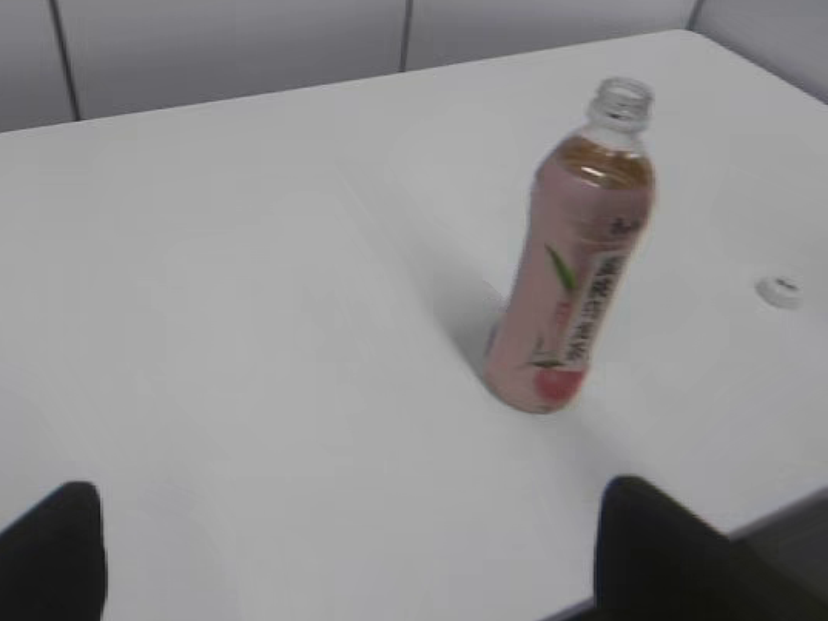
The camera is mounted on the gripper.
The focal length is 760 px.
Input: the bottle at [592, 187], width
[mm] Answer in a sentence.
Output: A grasp on the bottle at [592, 187] requires a jaw opening of about 52mm.
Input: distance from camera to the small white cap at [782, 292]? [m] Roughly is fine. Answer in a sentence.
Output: The distance between the lens and the small white cap at [782, 292] is 0.58m.
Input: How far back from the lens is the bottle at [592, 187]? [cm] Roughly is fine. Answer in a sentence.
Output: Looking through the camera, the bottle at [592, 187] is about 38cm away.
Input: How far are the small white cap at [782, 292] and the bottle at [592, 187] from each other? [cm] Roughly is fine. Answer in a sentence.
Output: A straight line from the small white cap at [782, 292] to the bottle at [592, 187] would be 30cm long.
